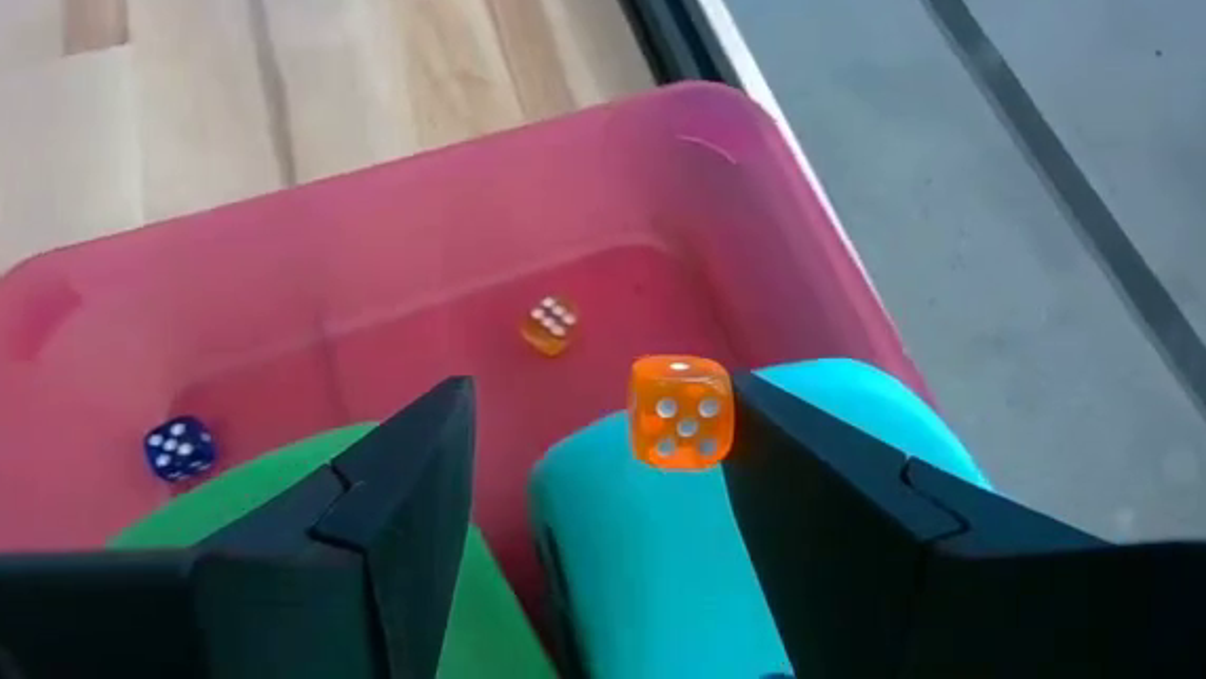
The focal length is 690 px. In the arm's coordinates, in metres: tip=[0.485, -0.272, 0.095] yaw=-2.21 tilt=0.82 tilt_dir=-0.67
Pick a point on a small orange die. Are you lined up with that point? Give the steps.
Small orange die: pixel (682, 412)
Where the gripper would land if lowered vertically: (610, 416)
Error right in the image ≈ 0.008 m
Error up in the image ≈ -0.003 m
Image right, in the arm's axes = (cos(yaw), sin(yaw)) = (cos(-2.21), sin(-2.21)) = (-0.597, -0.803)
Image up, in the arm's axes = (-sin(yaw), cos(yaw)) = (0.803, -0.597)
Move = error right · image right + error up · image up = 0.008 · (-0.597, -0.803) + (-0.003) · (0.803, -0.597) = (-0.007, -0.005) m
Target = tip + move = (0.485, -0.272) + (-0.007, -0.005) = (0.478, -0.277) m
Length of the move = √((-0.007)² + (-0.005)²) = 0.009 m
Lined up (within 0.02 m)? 0.009 < 0.02, so yes
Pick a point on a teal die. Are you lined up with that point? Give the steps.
Teal die: pixel (654, 551)
Where the gripper would land if lowered vertically: (610, 416)
Error right in the image ≈ 0.008 m
Error up in the image ≈ -0.019 m
Image right, in the arm's axes = (cos(yaw), sin(yaw)) = (cos(-2.21), sin(-2.21)) = (-0.597, -0.803)
Image up, in the arm's axes = (-sin(yaw), cos(yaw)) = (0.803, -0.597)
Move = error right · image right + error up · image up = 0.008 · (-0.597, -0.803) + (-0.019) · (0.803, -0.597) = (-0.020, 0.005) m
Target = tip + move = (0.485, -0.272) + (-0.020, 0.005) = (0.465, -0.267) m
Length of the move = √((-0.020)² + 0.005²) = 0.021 m
Lined up (within 0.02 m)? 0.021 ≥ 0.02, so no
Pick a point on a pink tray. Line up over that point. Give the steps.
Pink tray: pixel (401, 171)
Where the gripper would land if lowered vertically: (610, 416)
Error right in the image ≈ -0.043 m
Error up in the image ≈ 0.065 m
Image right, in the arm's axes = (cos(yaw), sin(yaw)) = (cos(-2.21), sin(-2.21)) = (-0.597, -0.803)
Image up, in the arm's axes = (-sin(yaw), cos(yaw)) = (0.803, -0.597)
Move = error right · image right + error up · image up = -0.043 · (-0.597, -0.803) + 0.065 · (0.803, -0.597) = (0.078, -0.004) m
Target = tip + move = (0.485, -0.272) + (0.078, -0.004) = (0.563, -0.276) m
Length of the move = √(0.078² + (-0.004)²) = 0.078 m
Already lined up (within 0.02 m)? 0.078 ≥ 0.02, so no
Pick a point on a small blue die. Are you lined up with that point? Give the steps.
Small blue die: pixel (180, 445)
Where the gripper would land if lowered vertically: (610, 416)
Error right in the image ≈ -0.105 m
Error up in the image ≈ 0.014 m (measured in the arm's xy plane; from this camera angle, the point appears below the landing spot)
Image right, in the arm's axes = (cos(yaw), sin(yaw)) = (cos(-2.21), sin(-2.21)) = (-0.597, -0.803)
Image up, in the arm's axes = (-sin(yaw), cos(yaw)) = (0.803, -0.597)
Move = error right · image right + error up · image up = -0.105 · (-0.597, -0.803) + 0.014 · (0.803, -0.597) = (0.074, 0.076) m
Target = tip + move = (0.485, -0.272) + (0.074, 0.076) = (0.559, -0.196) m
Length of the move = √(0.074² + 0.076²) = 0.106 m
Lined up (within 0.02 m)? 0.106 ≥ 0.02, so no
